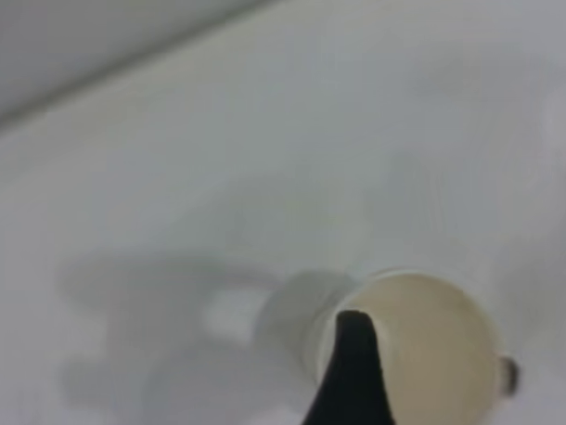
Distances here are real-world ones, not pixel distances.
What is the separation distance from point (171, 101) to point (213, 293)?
5.26 inches

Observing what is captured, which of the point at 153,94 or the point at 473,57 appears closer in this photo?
the point at 153,94

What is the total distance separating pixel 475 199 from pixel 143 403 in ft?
0.86

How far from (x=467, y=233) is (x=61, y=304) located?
0.28m

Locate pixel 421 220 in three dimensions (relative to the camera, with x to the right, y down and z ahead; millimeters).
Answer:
(98, 6, 399)

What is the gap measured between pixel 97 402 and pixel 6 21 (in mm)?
236

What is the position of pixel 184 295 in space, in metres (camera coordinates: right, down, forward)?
(-0.064, 0.054, 0.368)

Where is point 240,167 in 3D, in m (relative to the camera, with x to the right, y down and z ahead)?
(-0.029, -0.031, 0.388)

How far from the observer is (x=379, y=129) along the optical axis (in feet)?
1.33

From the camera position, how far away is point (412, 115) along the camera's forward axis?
16.21 inches

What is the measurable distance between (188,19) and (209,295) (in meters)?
0.19

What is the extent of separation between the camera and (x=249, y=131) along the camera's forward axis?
0.39 metres

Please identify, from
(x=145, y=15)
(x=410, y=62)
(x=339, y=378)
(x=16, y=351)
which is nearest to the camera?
(x=339, y=378)

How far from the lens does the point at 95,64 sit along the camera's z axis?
0.39 m

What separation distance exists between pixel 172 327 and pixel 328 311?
10.3cm

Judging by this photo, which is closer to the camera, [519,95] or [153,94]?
[153,94]

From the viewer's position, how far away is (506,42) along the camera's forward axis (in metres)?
0.44

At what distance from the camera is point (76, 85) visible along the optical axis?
15.33 inches

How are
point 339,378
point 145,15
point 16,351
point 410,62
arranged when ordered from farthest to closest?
point 410,62 > point 145,15 > point 16,351 > point 339,378

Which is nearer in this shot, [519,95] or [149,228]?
[149,228]

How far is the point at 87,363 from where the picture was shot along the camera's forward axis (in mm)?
353

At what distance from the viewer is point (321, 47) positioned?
411 millimetres

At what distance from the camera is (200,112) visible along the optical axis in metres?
0.39
